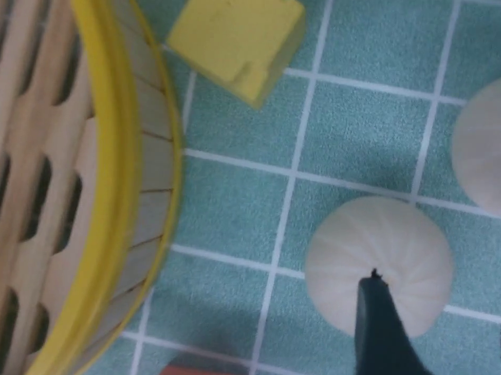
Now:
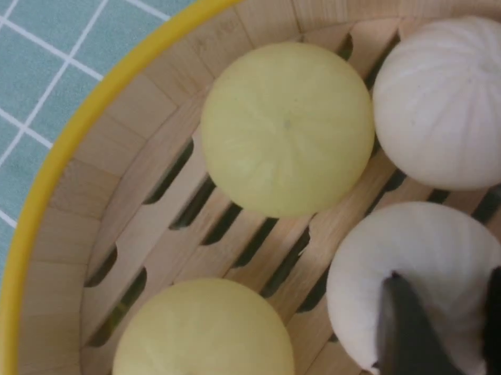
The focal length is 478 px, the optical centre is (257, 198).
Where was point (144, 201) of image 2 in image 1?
out of view
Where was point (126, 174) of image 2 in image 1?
out of view
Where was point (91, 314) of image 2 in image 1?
out of view
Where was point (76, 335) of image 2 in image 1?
out of view
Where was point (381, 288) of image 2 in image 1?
on the gripper
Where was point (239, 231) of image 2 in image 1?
out of view
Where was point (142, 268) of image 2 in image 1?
out of view
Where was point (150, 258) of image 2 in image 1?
out of view
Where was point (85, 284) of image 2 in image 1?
out of view
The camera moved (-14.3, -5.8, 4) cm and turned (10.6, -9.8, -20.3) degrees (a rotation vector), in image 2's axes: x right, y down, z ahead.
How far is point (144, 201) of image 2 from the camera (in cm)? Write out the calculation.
Match in image 1: out of view, so can't triangulate
Estimated depth ~ 19.3 cm
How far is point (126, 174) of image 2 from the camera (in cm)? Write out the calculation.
Match in image 1: out of view, so can't triangulate
Estimated depth ~ 19.4 cm
